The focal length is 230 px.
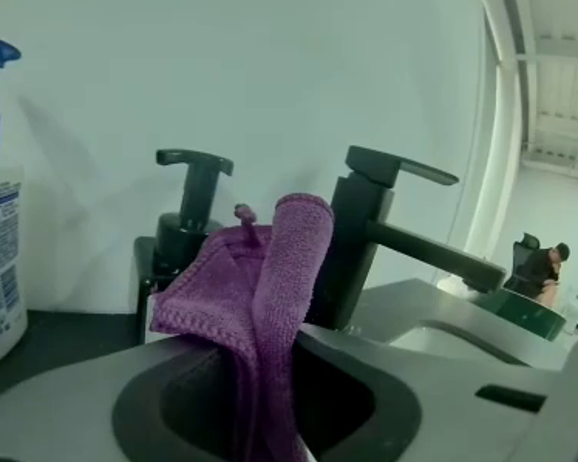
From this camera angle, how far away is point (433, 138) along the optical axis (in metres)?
0.420

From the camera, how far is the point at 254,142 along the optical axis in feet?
0.627

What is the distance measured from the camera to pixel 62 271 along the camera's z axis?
126mm

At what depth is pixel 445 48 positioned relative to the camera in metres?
0.383

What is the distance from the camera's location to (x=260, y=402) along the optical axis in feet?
0.298

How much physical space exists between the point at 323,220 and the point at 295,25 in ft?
0.658

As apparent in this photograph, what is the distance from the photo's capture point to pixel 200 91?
0.147m

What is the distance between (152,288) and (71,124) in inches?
4.73

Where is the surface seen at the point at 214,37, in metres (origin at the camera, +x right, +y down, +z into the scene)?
(-0.053, -0.148, 0.137)

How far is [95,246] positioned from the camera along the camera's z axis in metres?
0.137

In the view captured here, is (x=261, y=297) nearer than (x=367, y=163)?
Yes

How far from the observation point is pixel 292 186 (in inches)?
9.19

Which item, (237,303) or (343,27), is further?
(343,27)

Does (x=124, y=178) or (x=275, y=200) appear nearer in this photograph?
(x=124, y=178)

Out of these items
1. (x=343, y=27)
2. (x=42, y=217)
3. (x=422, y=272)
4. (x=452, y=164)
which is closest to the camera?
(x=42, y=217)

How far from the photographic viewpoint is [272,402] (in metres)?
0.090

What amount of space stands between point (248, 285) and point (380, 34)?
1.153 ft

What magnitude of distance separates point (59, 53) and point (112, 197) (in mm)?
107

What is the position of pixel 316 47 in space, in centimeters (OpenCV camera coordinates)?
(3.3, -18.2, 19.5)

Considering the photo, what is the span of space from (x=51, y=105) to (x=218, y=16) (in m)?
0.140

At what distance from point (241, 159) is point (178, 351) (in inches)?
6.16

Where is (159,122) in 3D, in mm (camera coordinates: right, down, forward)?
(-90, -77, 138)

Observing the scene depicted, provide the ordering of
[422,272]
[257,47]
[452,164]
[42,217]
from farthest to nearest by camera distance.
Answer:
[422,272] > [452,164] > [257,47] > [42,217]
